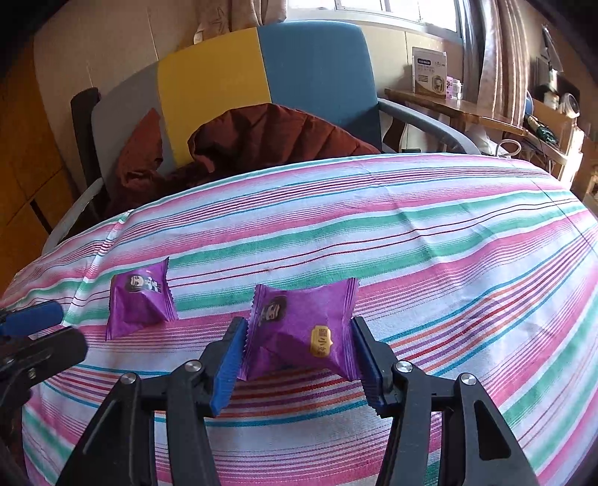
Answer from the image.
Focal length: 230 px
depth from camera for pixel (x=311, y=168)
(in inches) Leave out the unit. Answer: 10.2
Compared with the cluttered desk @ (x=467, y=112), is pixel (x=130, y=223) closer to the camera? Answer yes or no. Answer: yes
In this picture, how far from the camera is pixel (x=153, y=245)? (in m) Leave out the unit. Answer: 0.199
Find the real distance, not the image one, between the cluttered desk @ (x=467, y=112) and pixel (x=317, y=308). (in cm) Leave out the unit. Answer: 84.1
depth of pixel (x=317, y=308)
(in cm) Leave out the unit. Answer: 10.2
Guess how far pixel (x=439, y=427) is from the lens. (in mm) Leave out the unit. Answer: 75
